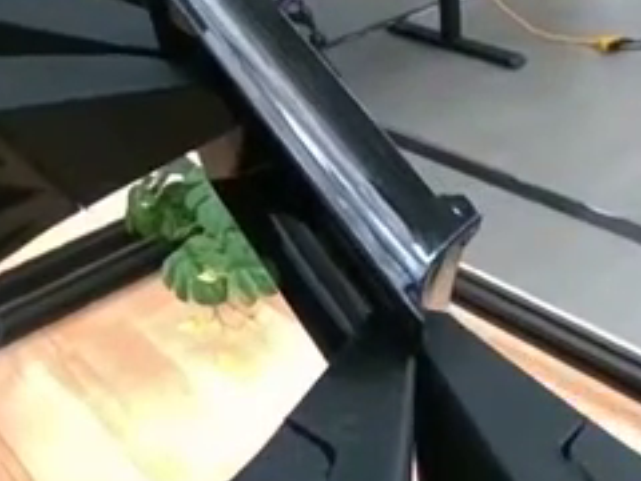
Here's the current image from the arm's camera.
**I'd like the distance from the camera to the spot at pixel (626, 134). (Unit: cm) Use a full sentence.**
Along the camera's viewing axis, the spot at pixel (626, 134) is 263.4 cm out.

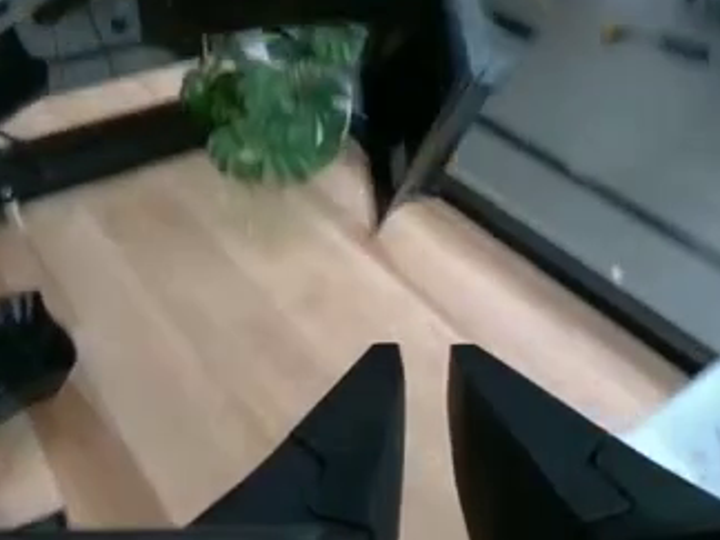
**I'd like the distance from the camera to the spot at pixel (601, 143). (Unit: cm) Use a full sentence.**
Along the camera's viewing axis, the spot at pixel (601, 143) is 242.1 cm out.

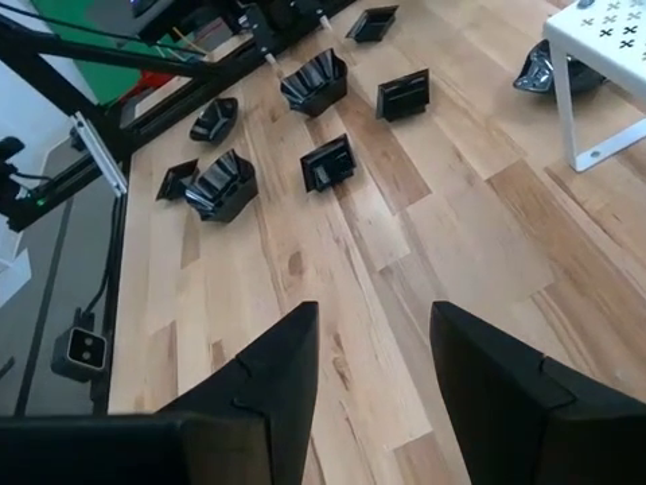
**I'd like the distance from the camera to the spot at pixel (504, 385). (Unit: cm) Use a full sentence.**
Along the camera's viewing axis, the spot at pixel (504, 385) is 6.7 cm out.

